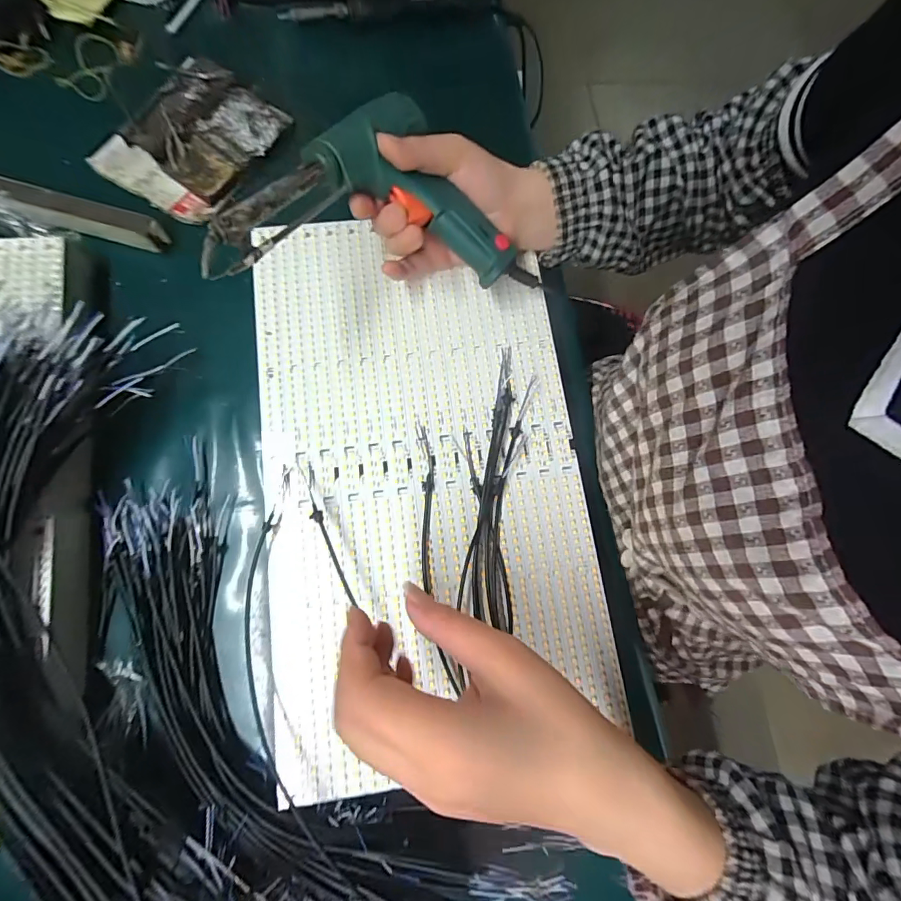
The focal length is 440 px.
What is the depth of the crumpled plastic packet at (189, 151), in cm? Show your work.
Opposite edges: (232, 72), (123, 189)
True size ≈ 14.8 cm
Size in the image = √((232 - 123)² + (189 - 72)²) = 160 px
Distance = focal length · true size / size in the image = 440 · 14.8 / 160 = 40.7 cm
